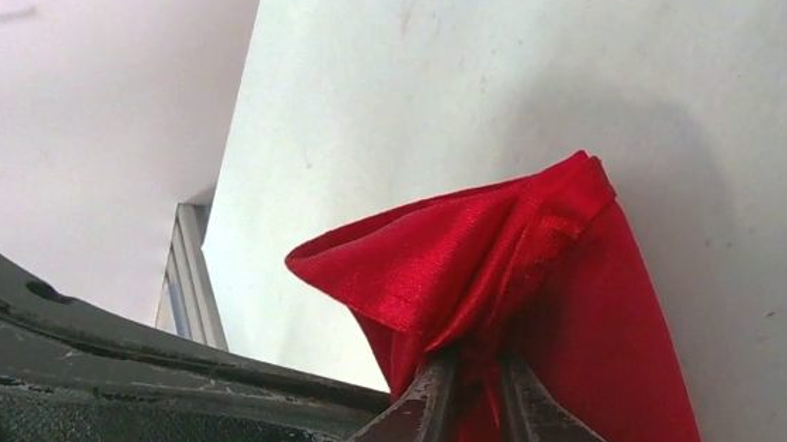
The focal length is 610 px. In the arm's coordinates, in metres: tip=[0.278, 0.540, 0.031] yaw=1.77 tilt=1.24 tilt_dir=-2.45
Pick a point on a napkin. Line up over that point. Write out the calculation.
Napkin: at (515, 267)
Where the gripper would land: (476, 364)
Error right in the picture ≈ 0.029 m
Error up in the picture ≈ 0.020 m
Picture right, in the arm's axes = (cos(yaw), sin(yaw)) = (cos(1.77), sin(1.77)) = (-0.198, 0.980)
Picture up, in the arm's axes = (-sin(yaw), cos(yaw)) = (-0.980, -0.198)
Move = error right × picture right + error up × picture up = 0.029 × (-0.198, 0.980) + 0.020 × (-0.980, -0.198) = (-0.025, 0.024) m
Goal = tip + move = (0.278, 0.540) + (-0.025, 0.024) = (0.253, 0.564) m
Distance to move = √((-0.025)² + 0.024²) = 0.035 m
Lined up already (within 0.02 m)? 0.035 ≥ 0.02, so no
